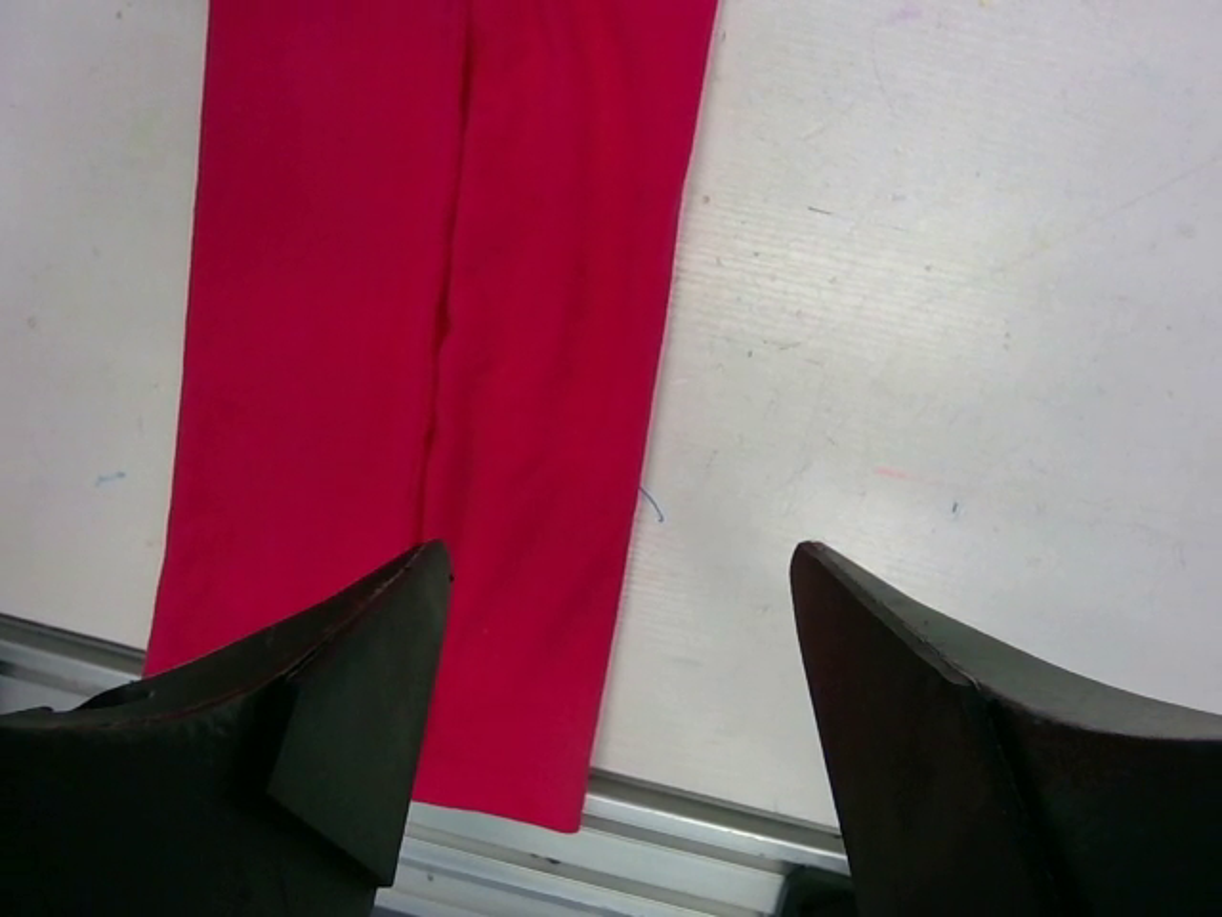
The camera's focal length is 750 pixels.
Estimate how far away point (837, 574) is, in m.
0.12
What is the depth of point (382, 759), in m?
0.11
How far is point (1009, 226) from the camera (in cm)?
31.0
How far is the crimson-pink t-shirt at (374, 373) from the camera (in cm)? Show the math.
Physical size ≈ 21.5 cm
Endpoints: (186, 343), (649, 418)
Apparent size = sqrt((649 - 186)^2 + (418 - 343)^2) = 469 px
Distance from the camera = focal length * physical size / apparent size = 750 * 21.5 / 469 = 34.4 cm
